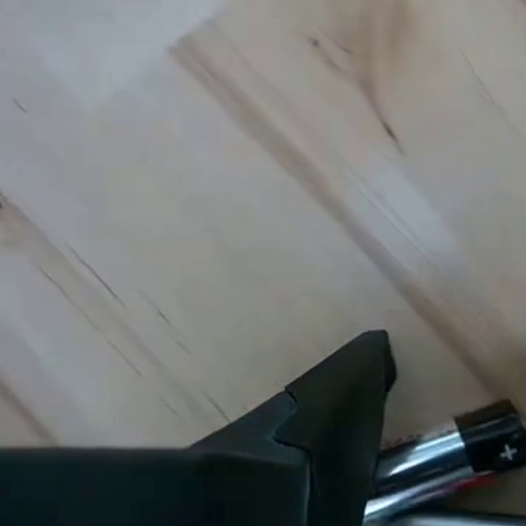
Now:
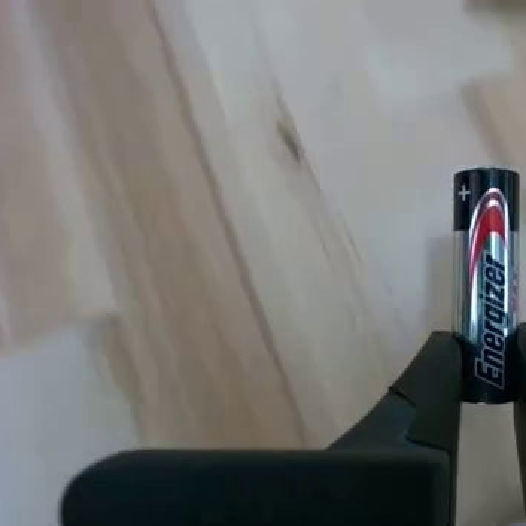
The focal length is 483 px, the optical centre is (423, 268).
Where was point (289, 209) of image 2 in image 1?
[11, 269]
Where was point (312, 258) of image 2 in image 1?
[59, 317]
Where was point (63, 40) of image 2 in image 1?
out of view
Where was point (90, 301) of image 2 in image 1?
out of view
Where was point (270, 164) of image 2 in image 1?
out of view
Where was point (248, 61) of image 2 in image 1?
out of view
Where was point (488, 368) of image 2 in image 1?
moved
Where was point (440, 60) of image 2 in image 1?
[135, 24]
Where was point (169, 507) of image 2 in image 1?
on the gripper
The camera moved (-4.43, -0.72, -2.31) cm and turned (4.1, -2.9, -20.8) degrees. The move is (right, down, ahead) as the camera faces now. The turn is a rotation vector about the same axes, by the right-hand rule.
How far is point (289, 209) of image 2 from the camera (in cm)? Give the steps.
In image 1: (11, 269)
Lens distortion: too large to triangulate
Estimated depth ~ 13.4 cm
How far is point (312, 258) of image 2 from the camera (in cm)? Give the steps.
In image 1: (59, 317)
Lens distortion: too large to triangulate
Estimated depth ~ 13.2 cm
